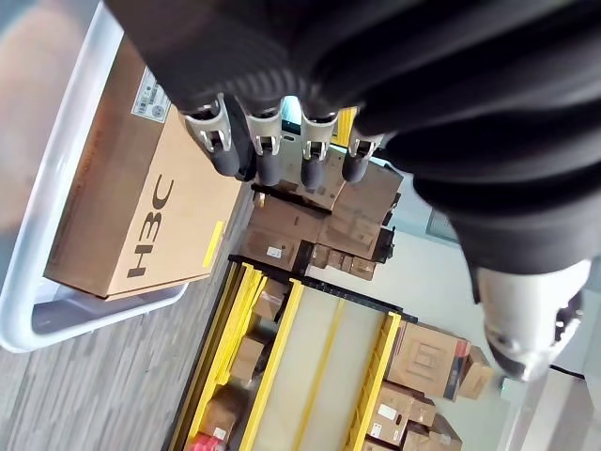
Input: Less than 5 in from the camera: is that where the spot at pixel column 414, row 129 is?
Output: yes
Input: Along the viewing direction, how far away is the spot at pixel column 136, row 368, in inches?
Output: 58.7 in
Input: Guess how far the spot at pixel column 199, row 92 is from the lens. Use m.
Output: 0.086 m
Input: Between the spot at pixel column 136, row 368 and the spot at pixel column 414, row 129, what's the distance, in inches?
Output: 71.4 in
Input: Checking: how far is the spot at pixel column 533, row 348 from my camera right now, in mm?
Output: 90 mm
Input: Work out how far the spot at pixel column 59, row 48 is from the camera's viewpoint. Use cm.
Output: 30.1 cm
